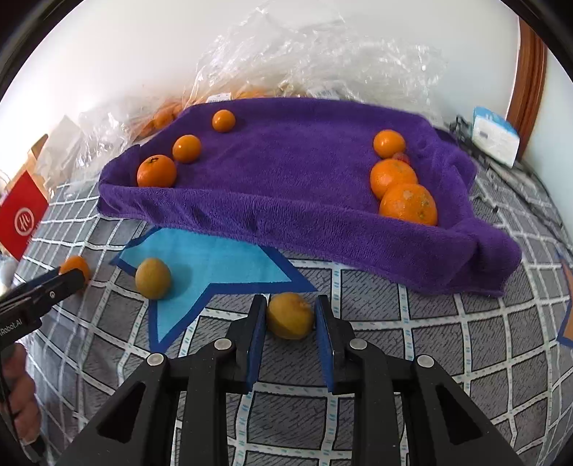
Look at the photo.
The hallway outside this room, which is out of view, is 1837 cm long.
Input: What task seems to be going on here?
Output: A gripper seems to be picking up small round fruits from a cloth-covered surface.
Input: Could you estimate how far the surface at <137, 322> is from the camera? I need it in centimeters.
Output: 12.0
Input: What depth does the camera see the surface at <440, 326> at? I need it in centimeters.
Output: 10.3
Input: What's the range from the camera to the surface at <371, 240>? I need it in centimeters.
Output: 11.9
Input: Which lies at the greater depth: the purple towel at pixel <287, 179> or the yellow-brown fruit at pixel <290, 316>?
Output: purple towel
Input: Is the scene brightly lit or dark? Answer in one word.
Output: Bright
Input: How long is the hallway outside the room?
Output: 1837 cm
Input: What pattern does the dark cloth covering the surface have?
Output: It has a grid of pale crossing lines on a dark background.
